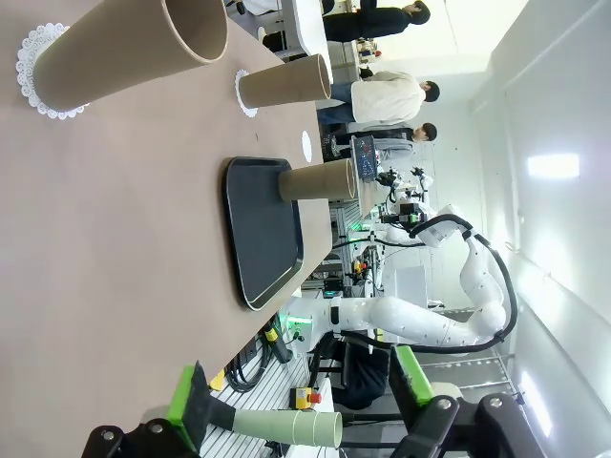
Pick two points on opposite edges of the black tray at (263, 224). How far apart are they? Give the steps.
Actual size ≈ 25.7 cm
Edge pixels: (254, 158), (272, 294)
Size in pixels = √((272 - 254)² + (294 - 158)²) = 137 px
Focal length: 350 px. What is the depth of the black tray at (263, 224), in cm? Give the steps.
Distance from the camera = focal length · actual size / size in pixels = 350 · 25.7 / 137 = 65.7 cm
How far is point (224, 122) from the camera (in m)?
0.536
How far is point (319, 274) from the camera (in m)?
2.763
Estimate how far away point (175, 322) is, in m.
0.384
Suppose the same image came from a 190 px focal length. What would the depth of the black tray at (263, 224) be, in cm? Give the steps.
Distance from the camera = focal length · actual size / size in pixels = 190 · 25.7 / 137 = 35.6 cm
